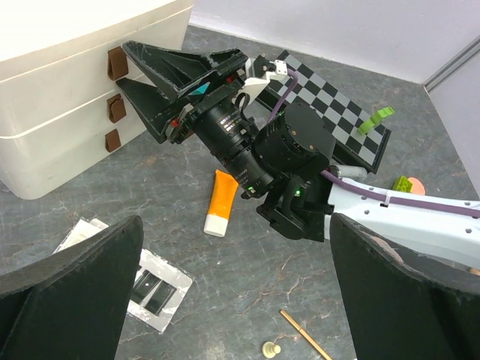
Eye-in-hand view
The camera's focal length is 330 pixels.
The orange tube at (x=226, y=185), relative to the gripper: left side or right side? left
L/R offset to the white box at (x=16, y=85) from the tips? In m, please. Leave out the unit. Count right as positive. -0.188
How far forward, along the gripper's axis, is the orange tube at (x=226, y=185) from the tips of the jaws? In m, please. Leave out the unit. 0.263
How far does the arm still need to advance before the fingertips are even with the white box at (x=16, y=85)? In m, please. Leave out the unit. 0.159
